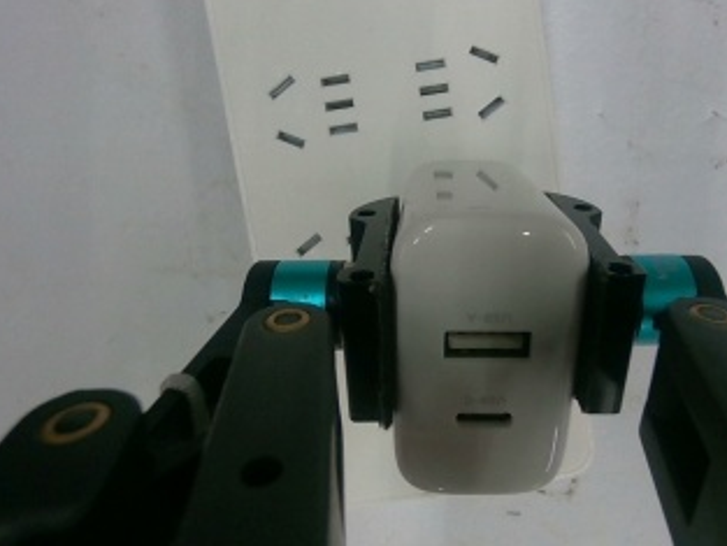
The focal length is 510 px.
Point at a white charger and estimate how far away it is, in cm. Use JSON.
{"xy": [488, 249], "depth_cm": 8.3}
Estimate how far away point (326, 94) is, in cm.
13.2
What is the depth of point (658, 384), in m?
0.08
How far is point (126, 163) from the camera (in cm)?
16.3
